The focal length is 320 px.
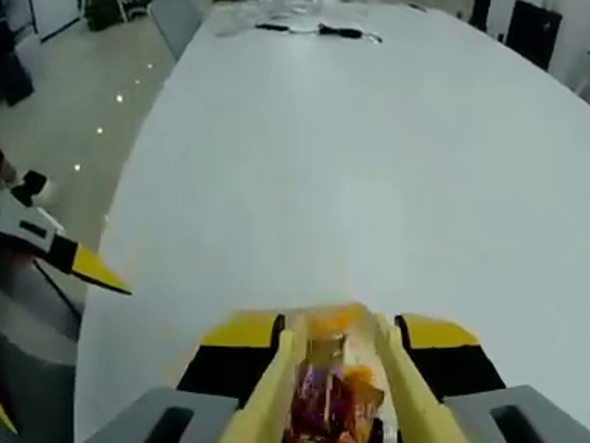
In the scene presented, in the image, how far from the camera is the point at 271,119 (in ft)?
1.851

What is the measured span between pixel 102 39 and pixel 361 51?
17.950 feet

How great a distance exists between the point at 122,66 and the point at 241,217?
397.4 centimetres

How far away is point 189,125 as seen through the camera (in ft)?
1.838

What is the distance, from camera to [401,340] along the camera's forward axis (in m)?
0.087

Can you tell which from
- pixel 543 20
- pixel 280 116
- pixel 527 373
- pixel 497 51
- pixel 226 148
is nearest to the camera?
pixel 527 373

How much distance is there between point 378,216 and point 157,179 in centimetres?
32.7

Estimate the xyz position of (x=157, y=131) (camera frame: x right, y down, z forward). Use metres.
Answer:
(-0.260, -0.156, 0.550)

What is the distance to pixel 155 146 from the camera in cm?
52.0

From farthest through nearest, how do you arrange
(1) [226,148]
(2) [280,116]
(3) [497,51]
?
(3) [497,51]
(2) [280,116]
(1) [226,148]

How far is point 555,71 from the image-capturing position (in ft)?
5.759

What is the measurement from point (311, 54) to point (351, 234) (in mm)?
608

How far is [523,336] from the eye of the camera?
276 millimetres

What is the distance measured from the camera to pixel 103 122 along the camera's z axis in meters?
2.450

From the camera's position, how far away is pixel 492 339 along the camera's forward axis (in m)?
0.281

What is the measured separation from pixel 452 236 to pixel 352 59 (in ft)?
1.945

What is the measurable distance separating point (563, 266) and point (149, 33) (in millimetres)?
5438

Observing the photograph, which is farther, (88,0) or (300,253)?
(88,0)

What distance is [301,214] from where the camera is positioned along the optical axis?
0.413 m

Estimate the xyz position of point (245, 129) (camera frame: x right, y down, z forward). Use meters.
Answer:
(-0.089, -0.155, 0.541)

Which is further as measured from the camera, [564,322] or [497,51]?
[497,51]

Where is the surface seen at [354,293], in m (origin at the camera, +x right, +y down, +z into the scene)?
(0.061, 0.077, 0.336)

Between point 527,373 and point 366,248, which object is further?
point 366,248
